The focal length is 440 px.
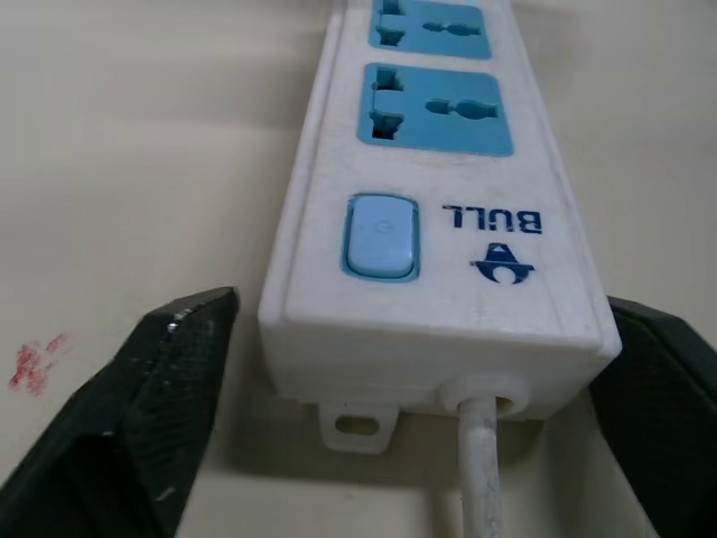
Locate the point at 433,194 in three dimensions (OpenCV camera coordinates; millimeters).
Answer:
(14, -14, 83)

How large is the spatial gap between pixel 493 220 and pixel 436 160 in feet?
0.058

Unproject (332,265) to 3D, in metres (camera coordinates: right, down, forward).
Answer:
(-0.004, -0.001, 0.073)

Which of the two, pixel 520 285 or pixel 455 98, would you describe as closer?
pixel 520 285

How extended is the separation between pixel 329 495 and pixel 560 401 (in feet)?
0.150

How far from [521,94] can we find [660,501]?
0.286 feet

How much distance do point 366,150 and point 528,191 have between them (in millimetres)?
33

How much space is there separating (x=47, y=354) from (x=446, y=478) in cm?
8.7

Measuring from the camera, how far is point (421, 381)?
0.245 ft

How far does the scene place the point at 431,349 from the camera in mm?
68

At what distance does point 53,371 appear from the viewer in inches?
3.60

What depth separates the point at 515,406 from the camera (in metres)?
0.077

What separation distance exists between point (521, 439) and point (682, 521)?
0.029m

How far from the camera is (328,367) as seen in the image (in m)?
0.073

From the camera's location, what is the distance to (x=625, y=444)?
0.075 metres

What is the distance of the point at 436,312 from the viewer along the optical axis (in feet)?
0.220

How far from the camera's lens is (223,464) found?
0.084m

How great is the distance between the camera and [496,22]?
0.128 metres

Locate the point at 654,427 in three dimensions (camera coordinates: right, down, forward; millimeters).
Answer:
(47, 25, 69)

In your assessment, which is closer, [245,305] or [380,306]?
[380,306]

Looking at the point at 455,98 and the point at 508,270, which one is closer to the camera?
the point at 508,270
